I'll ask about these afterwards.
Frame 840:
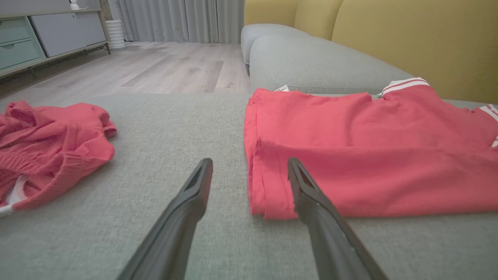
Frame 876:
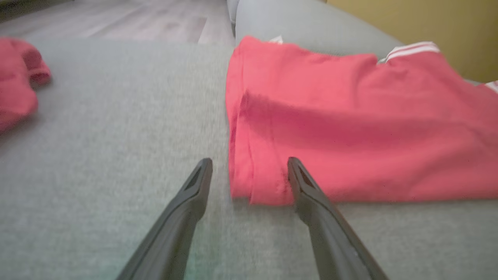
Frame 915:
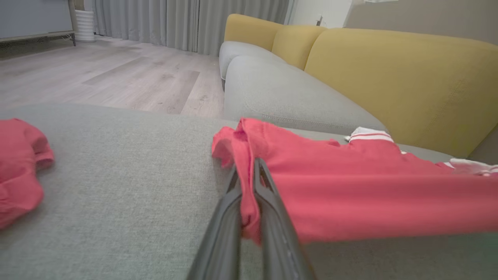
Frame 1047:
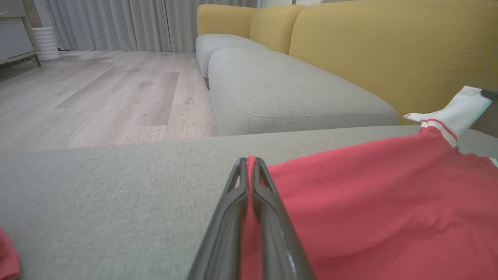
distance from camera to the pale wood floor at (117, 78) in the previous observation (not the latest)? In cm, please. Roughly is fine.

approx. 147 centimeters

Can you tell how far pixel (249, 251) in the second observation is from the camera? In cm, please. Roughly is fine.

approx. 9 centimeters

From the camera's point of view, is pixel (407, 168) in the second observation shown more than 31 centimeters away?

no

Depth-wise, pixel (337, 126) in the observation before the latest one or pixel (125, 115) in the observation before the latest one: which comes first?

pixel (125, 115) in the observation before the latest one

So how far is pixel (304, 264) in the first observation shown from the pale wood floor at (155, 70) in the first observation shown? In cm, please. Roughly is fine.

approx. 210 centimeters

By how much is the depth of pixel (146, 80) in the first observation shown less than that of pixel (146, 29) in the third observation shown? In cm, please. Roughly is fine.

142 centimeters

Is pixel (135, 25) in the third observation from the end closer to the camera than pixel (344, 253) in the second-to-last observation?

no

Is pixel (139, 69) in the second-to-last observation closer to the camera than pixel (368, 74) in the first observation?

no

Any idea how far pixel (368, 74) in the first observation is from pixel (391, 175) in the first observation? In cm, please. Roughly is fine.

approx. 55 centimeters

